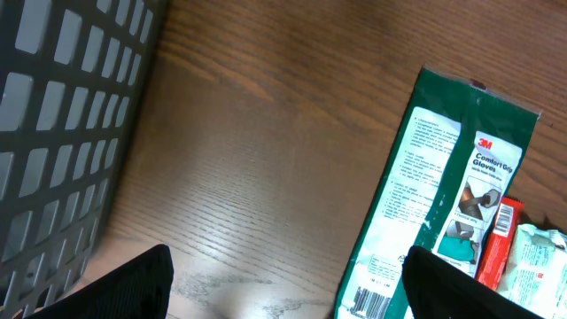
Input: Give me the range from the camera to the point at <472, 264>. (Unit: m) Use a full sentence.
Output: The depth of the point at <472, 264> is 0.301 meters.
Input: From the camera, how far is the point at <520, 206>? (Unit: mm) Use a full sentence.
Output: In camera coordinates, the point at <520, 206> has a depth of 309 millimeters.
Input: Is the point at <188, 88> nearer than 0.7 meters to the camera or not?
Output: yes
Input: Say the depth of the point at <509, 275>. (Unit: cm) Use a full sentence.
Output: The range from the camera to the point at <509, 275> is 29.7 centimeters.
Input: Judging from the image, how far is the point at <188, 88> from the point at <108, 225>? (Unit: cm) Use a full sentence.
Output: Measured point to point, the point at <188, 88> and the point at <108, 225> are 16.5 centimeters apart.
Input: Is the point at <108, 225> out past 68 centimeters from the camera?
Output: no
